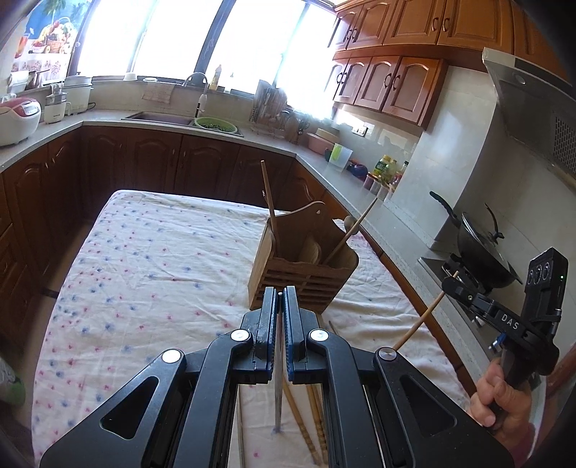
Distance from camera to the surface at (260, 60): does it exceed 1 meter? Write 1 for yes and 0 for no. 1
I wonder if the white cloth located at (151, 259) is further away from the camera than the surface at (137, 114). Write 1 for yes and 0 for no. 0
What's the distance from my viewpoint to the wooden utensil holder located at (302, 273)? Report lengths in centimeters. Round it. 32 centimeters
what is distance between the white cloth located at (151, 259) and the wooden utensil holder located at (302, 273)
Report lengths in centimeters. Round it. 27 centimeters
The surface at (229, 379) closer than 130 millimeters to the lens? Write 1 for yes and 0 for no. 1
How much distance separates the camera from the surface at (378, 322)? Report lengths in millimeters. 420 millimeters
